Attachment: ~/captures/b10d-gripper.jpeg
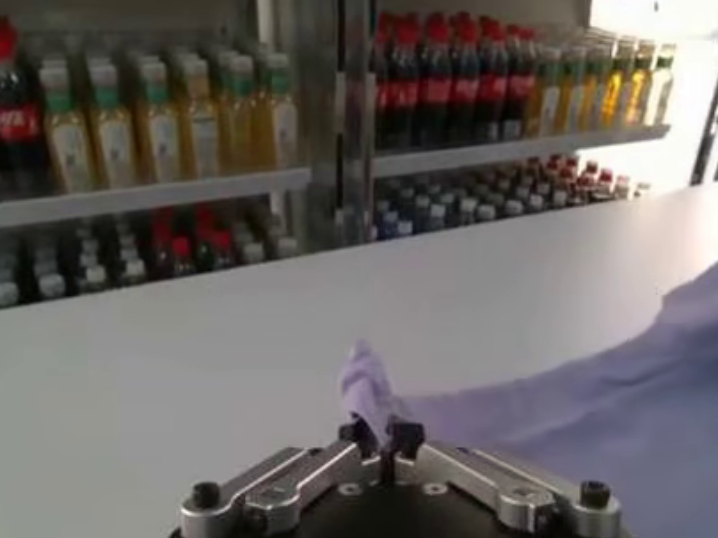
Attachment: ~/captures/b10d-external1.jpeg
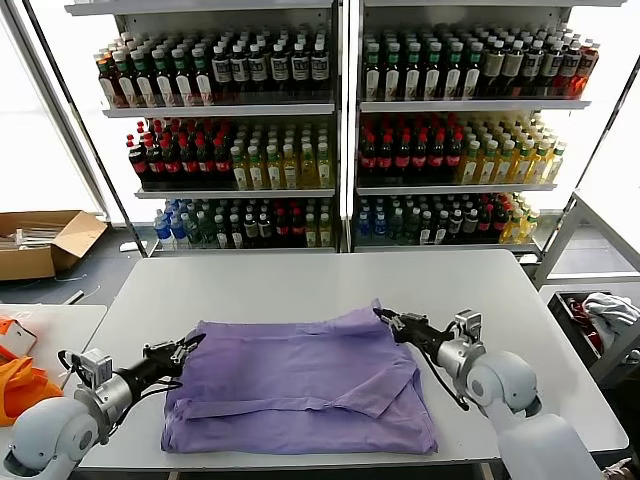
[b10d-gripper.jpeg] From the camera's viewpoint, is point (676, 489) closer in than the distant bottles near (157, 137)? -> yes
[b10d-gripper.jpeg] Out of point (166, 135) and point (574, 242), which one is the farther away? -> point (166, 135)
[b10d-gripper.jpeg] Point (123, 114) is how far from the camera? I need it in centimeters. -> about 94.4 cm
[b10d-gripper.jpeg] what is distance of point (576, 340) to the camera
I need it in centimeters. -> about 46.8 cm
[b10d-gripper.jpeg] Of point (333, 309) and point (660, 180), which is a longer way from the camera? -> point (660, 180)
